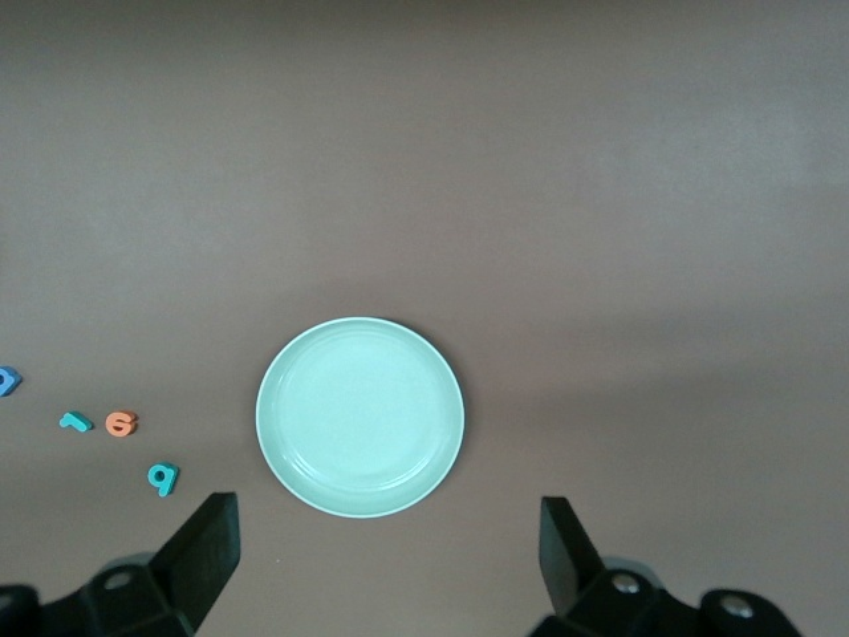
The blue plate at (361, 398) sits 14 in from the gripper's fingertips.
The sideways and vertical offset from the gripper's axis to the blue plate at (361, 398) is 2 in left and 2 in down.
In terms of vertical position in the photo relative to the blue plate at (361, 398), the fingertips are further down.
